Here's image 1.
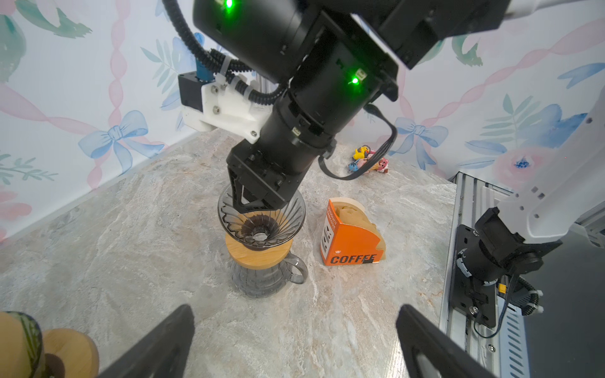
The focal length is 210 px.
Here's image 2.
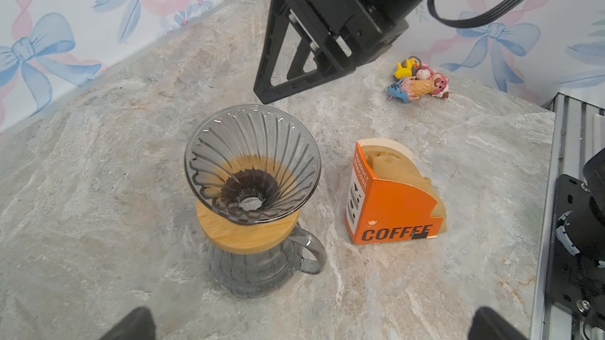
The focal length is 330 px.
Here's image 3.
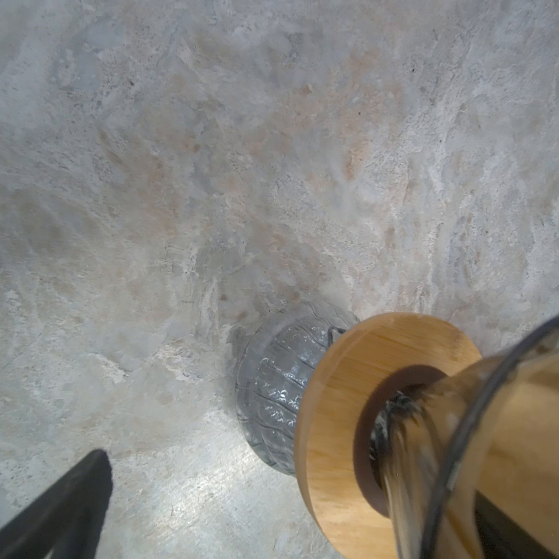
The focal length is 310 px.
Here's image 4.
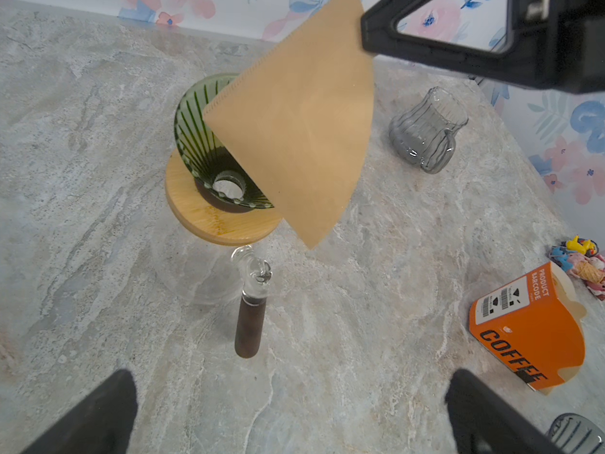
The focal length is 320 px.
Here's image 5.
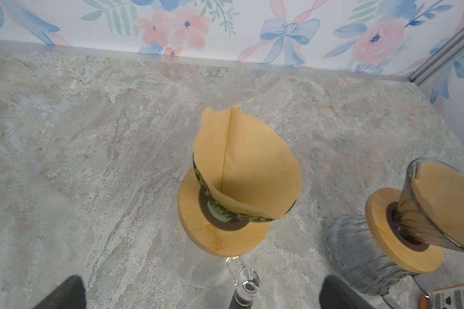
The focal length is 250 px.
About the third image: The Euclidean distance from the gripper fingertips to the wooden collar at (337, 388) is 1.6 inches.
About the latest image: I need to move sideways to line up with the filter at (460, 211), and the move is 11.0 inches right.
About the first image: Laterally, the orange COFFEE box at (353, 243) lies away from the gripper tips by 4.0 inches right.
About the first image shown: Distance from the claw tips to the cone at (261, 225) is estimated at 9.7 inches.
